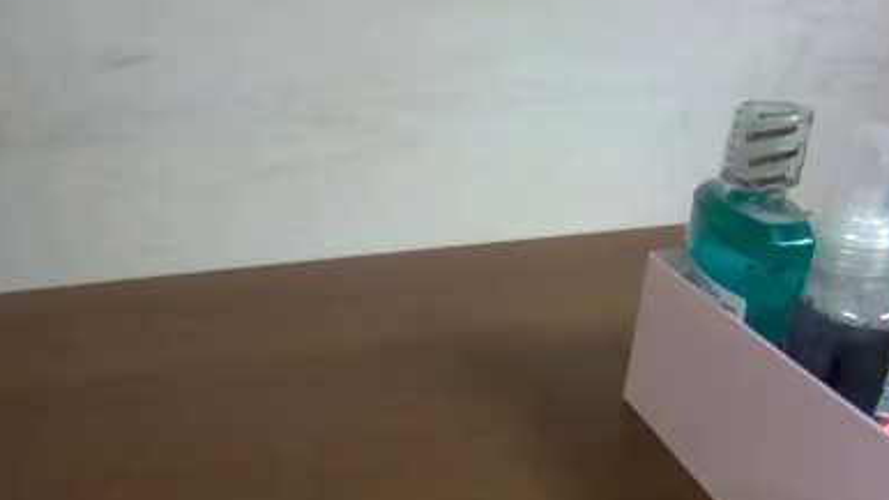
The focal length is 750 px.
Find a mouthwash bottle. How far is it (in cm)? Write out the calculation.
Position in the image: (747, 224)
Edge pixels: (749, 102), (749, 323)
Size in the image = 323 - 102 = 221 px
Real size ≈ 9.8 cm
Distance from the camera = focal length × real size / size in the image = 750 × 9.8 / 221 = 33.3 cm
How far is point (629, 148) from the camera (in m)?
0.64
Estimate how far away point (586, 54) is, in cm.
59.5
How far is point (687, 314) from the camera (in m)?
0.37
